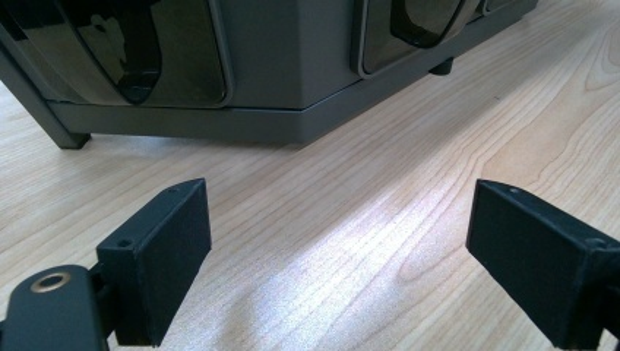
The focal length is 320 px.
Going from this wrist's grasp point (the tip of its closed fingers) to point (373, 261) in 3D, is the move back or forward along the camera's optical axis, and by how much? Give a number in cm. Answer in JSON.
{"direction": "forward", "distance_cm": 3.6}

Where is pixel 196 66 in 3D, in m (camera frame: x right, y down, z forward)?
(-0.055, -0.053, 0.153)

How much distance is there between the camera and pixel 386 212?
0.550ft

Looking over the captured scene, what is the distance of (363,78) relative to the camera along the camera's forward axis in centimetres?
19.6

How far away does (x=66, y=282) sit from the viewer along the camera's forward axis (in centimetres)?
6.0

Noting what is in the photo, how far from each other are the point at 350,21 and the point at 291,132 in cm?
6.5

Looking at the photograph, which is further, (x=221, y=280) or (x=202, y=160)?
(x=202, y=160)

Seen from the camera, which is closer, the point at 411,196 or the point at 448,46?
the point at 411,196

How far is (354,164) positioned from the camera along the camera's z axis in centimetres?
19.3

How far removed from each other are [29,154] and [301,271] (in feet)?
0.662

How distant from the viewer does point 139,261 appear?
0.065 metres

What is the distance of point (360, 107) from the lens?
21.1 cm

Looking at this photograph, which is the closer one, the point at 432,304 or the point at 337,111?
the point at 432,304

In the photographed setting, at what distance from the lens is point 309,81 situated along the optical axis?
0.163 m

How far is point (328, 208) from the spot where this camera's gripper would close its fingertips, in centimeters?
5.8

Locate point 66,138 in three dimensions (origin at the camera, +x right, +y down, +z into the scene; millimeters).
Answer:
(-156, -24, 202)

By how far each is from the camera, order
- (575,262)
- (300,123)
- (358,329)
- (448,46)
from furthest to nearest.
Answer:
(448,46) > (300,123) > (358,329) > (575,262)

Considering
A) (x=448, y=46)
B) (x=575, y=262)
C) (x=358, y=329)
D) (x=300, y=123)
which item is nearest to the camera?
(x=575, y=262)

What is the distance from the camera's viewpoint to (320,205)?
0.566 feet

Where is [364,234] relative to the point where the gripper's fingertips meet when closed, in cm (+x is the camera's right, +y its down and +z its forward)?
(1.8, 2.2, 4.6)

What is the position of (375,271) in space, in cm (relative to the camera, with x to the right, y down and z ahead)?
(3.0, 4.4, 14.6)

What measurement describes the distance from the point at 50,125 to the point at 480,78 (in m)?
0.307

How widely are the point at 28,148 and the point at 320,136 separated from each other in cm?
19.8

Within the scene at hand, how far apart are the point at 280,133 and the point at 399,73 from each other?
10.2 cm

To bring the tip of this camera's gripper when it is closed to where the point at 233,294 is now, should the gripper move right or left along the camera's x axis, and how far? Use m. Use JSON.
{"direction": "left", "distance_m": 0.044}

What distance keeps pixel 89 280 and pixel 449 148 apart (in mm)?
194

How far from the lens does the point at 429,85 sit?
250 millimetres
